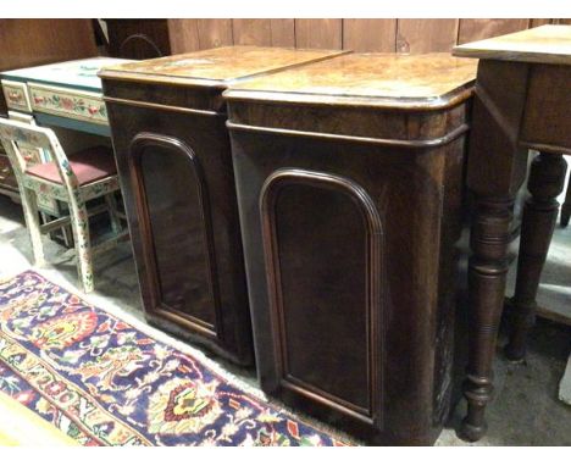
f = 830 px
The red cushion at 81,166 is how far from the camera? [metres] 3.02
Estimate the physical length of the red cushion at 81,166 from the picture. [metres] 0.32
